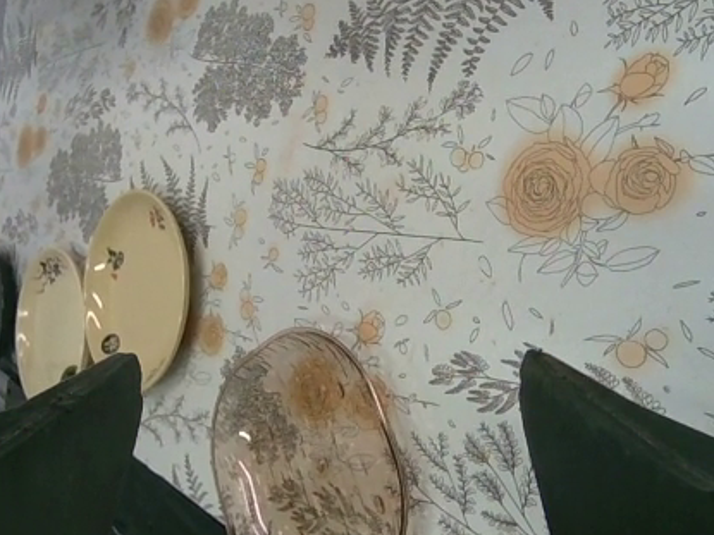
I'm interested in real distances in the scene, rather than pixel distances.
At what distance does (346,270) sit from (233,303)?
0.10 metres

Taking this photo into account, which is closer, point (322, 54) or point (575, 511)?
point (575, 511)

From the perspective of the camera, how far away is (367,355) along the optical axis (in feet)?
1.16

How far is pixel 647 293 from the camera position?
10.14 inches

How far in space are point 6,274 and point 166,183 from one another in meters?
0.31

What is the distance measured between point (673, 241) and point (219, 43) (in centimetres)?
33.3

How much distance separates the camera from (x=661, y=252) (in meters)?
0.26

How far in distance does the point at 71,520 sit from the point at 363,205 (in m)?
0.27

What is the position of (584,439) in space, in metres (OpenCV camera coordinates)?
(0.037, 0.028, 0.110)

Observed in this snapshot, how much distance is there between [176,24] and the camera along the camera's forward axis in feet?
1.66

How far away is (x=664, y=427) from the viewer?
0.326 feet

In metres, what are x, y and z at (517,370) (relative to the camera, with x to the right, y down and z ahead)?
(0.069, 0.045, 0.294)

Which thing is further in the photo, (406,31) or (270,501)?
(270,501)

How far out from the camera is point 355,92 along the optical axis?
1.219 ft

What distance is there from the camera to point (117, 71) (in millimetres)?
569

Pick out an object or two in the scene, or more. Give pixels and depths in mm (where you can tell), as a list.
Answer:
- desk (473, 203): 314 mm
- glass plate (310, 461)

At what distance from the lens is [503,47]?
30.8 centimetres

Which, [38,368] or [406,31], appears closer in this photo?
[406,31]
